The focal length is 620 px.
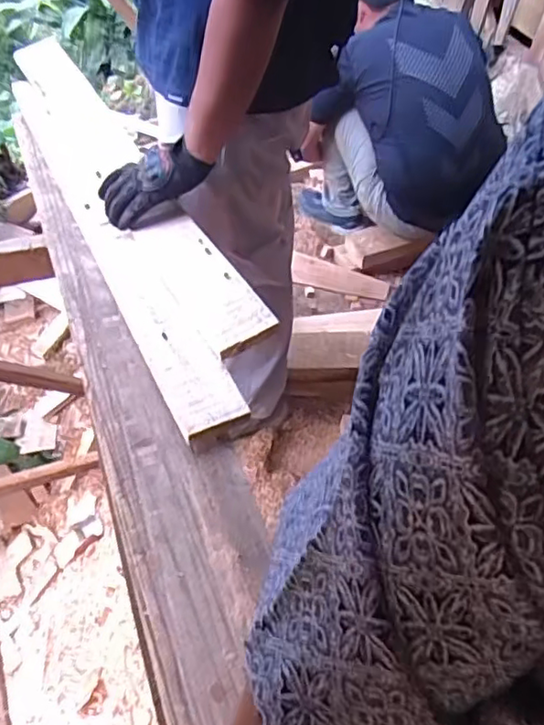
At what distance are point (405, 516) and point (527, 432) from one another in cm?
5.3

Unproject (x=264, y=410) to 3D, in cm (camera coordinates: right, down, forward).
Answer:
(-1.7, 10.9, 142.6)

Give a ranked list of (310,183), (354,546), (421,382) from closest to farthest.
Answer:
1. (421,382)
2. (354,546)
3. (310,183)

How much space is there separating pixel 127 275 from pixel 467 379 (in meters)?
0.811

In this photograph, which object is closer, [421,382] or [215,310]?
[421,382]

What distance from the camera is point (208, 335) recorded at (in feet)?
2.698

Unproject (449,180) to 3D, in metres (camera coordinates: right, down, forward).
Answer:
(0.520, -0.534, 1.805)

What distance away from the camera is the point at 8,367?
1.323 m

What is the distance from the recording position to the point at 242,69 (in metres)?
0.812

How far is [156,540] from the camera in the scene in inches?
26.92

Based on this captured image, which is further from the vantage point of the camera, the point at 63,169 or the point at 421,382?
the point at 63,169

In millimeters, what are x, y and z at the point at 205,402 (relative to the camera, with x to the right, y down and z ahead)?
(-83, 50, 768)

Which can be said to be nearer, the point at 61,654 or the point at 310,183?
the point at 61,654

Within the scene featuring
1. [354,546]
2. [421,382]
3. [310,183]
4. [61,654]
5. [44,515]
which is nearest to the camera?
[421,382]

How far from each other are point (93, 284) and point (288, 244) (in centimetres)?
40.9

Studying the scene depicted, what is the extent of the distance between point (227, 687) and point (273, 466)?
90.4 centimetres

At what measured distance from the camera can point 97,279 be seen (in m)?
0.931

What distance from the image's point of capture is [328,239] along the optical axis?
6.725 feet

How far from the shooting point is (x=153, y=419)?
2.569 feet

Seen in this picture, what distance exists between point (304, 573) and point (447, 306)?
0.408ft

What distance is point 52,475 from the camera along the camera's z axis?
4.929ft

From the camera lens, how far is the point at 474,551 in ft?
0.601

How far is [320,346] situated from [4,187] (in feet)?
5.118
